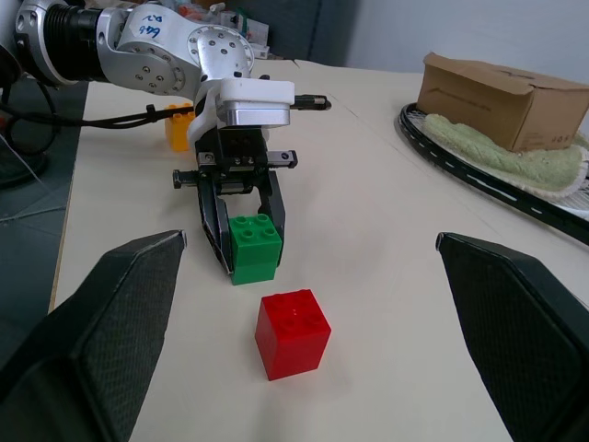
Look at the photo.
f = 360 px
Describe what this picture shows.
A robot arm's gripper holds a green toy brick over a pale tabletop, near a red brick and with a cardboard box in the background, seen between two dark gripper fingers.
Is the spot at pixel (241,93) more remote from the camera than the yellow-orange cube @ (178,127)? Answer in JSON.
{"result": false}
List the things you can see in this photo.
A robot arm with a gripper, green, red and orange toy bricks, a cardboard box, a pale green cloth, a black curved rim, cables, a pale table and two dark gripper fingers.
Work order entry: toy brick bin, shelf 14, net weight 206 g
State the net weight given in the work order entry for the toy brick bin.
206 g
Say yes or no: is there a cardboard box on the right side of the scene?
Yes, there is.
